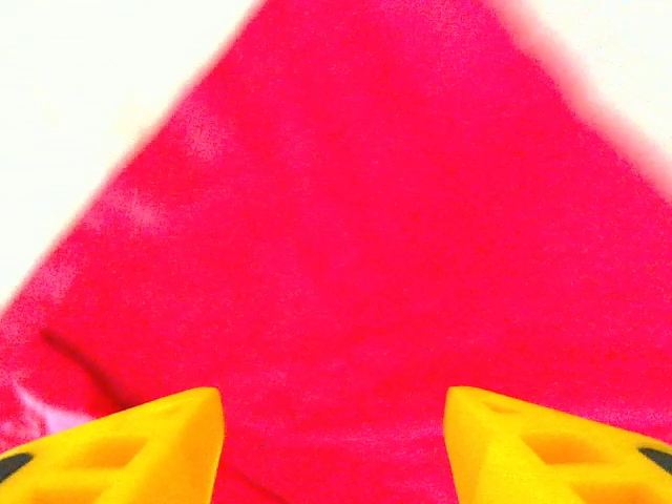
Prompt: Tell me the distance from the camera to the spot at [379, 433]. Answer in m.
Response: 0.195 meters

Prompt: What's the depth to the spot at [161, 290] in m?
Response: 0.178 meters

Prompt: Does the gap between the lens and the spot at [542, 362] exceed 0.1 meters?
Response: Yes

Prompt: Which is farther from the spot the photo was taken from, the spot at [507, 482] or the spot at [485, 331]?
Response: The spot at [485, 331]

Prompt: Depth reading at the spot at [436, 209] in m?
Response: 0.177 meters

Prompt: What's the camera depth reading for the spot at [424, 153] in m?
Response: 0.172 meters

